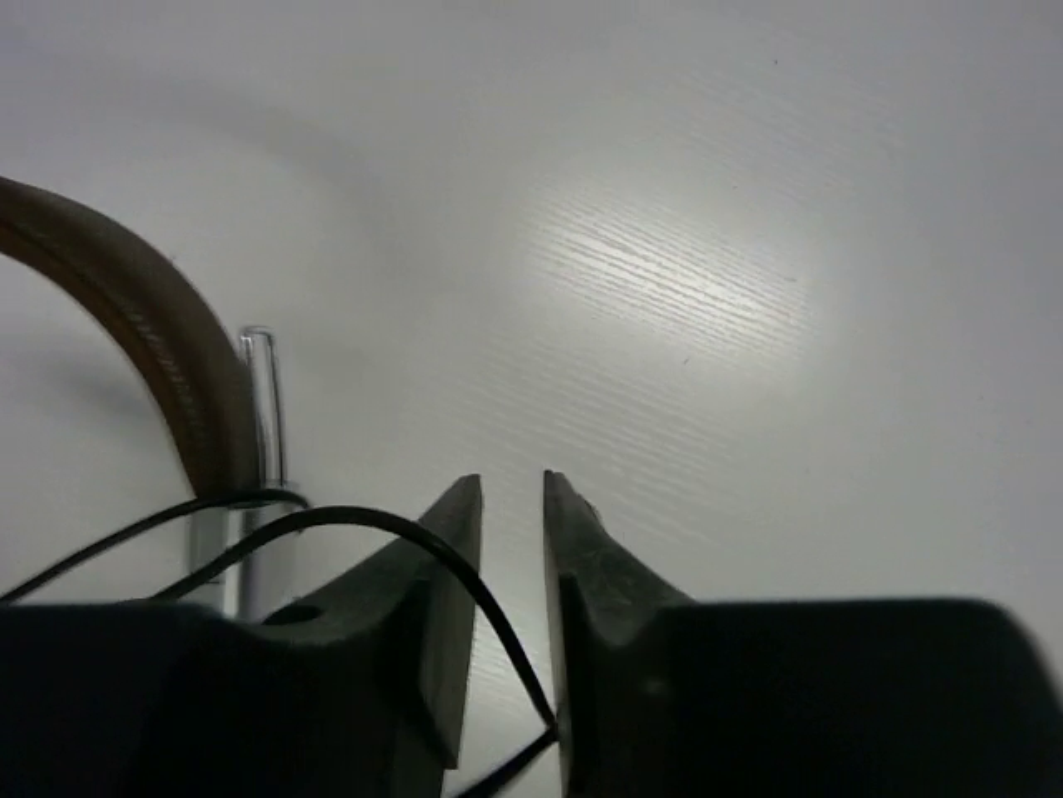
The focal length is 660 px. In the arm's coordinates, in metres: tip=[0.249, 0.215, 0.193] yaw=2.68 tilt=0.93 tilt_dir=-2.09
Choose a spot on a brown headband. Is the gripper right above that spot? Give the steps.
Brown headband: at (123, 281)
Spot straight below the gripper: (499, 463)
Gap right in the picture ≈ -0.075 m
Gap up in the picture ≈ 0.042 m
Picture right, in the arm's axes = (cos(yaw), sin(yaw)) = (cos(2.68), sin(2.68)) = (-0.895, 0.445)
Picture up, in the arm's axes = (-sin(yaw), cos(yaw)) = (-0.445, -0.895)
Move = gap right · picture right + gap up · picture up = -0.075 · (-0.895, 0.445) + 0.042 · (-0.445, -0.895) = (0.048, -0.071) m
New position = tip + move = (0.249, 0.215) + (0.048, -0.071) = (0.297, 0.144) m
Distance to move = √(0.048² + (-0.071)²) = 0.086 m
Lined up (within 0.02 m)? 0.086 ≥ 0.02, so no
